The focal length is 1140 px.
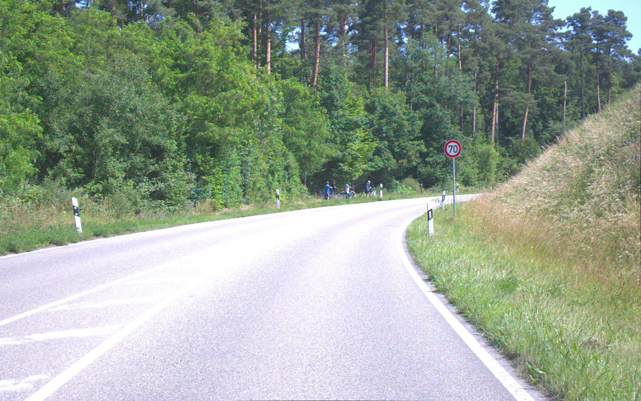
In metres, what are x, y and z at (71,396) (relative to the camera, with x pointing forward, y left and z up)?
(8.14, 1.77, -1.38)

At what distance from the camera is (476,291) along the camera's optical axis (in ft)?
46.6

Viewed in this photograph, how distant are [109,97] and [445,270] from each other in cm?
3057

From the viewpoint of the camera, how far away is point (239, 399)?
26.3 feet

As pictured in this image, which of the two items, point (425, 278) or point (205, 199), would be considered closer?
point (425, 278)

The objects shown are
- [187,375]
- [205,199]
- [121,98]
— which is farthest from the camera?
[205,199]

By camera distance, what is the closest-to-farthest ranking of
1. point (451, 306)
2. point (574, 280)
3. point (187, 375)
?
point (187, 375), point (451, 306), point (574, 280)

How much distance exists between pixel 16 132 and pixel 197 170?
17.6m

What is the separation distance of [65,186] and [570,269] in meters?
27.7

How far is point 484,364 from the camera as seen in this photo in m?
9.78

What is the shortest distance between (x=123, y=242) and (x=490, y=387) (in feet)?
62.9

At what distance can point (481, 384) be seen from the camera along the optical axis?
880cm

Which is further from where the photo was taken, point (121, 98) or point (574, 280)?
point (121, 98)

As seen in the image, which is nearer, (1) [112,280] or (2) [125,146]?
(1) [112,280]

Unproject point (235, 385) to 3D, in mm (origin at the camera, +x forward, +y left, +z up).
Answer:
(8486, 627, -1360)

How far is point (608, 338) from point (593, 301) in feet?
14.1

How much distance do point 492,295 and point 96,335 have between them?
199 inches

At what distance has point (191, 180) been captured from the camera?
2066 inches

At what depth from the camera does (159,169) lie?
161ft

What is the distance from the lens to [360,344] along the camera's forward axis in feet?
35.5

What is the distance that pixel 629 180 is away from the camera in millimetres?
27855

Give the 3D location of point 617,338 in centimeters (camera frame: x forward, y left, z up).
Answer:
(1019, -264, -122)

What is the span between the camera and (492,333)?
37.6 feet
